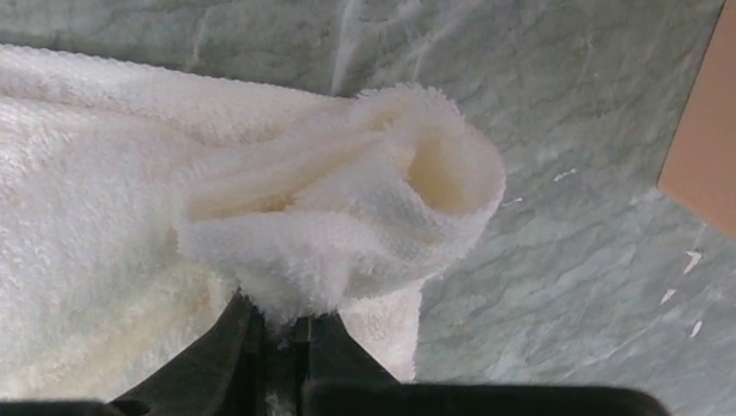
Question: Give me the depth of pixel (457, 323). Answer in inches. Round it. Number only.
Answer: 8

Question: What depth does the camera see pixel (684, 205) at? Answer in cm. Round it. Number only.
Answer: 19

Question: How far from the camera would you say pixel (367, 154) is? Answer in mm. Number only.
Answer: 129

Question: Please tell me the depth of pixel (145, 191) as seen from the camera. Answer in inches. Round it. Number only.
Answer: 5

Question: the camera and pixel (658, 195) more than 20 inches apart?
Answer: no

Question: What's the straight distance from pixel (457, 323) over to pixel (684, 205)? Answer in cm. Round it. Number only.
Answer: 8

